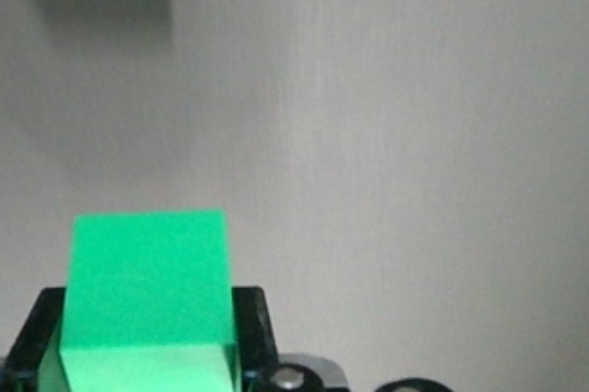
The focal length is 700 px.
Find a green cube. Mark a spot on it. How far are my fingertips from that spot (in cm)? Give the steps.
Where the fingertips would meet: at (154, 357), depth ≈ 16.4 cm
Green cube: at (149, 328), depth ≈ 13.9 cm
Ahead = object depth - fingertip depth = 13.9 - 16.4 = -2.5 cm
Right of the fingertips ≈ 0.1 cm
Down from the fingertips ≈ -1.6 cm
Distance = sqrt(ahead^2 + right^2 + down^2) = sqrt((-2.5)^2 + 0.1^2 + (-1.6)^2) = 3.0 cm
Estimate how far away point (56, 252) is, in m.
0.267
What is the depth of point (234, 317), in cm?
14.4
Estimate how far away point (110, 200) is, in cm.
24.9
